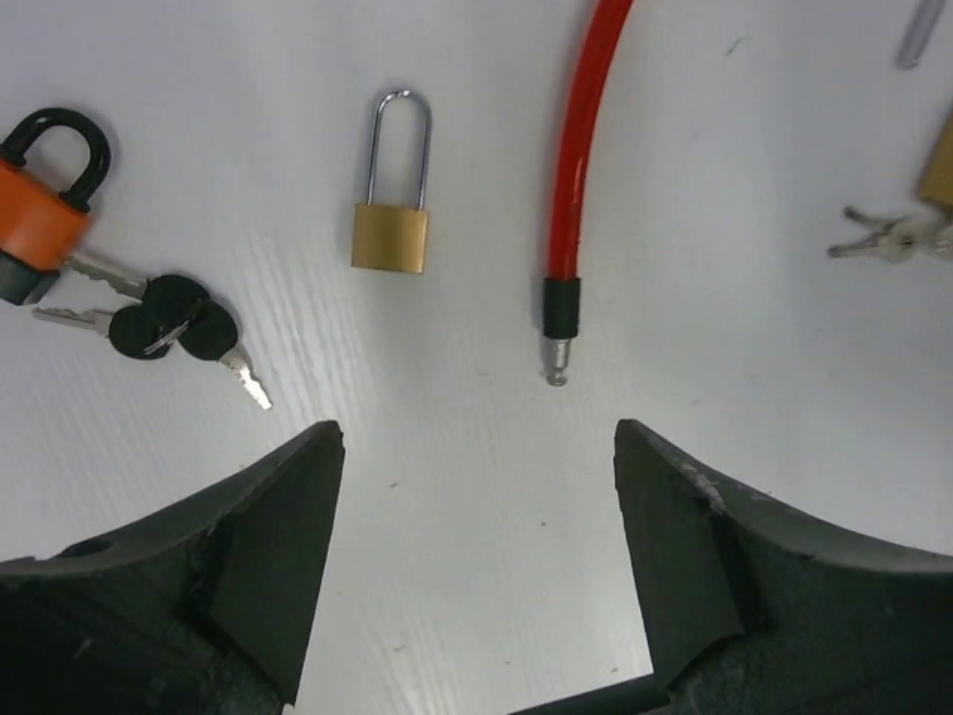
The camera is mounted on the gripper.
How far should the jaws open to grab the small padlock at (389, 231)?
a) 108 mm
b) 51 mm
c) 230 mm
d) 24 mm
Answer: d
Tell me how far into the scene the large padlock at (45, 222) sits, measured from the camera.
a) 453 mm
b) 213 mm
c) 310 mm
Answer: b
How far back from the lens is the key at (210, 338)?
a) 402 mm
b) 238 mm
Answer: b
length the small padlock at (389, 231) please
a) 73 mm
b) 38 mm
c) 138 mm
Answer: a
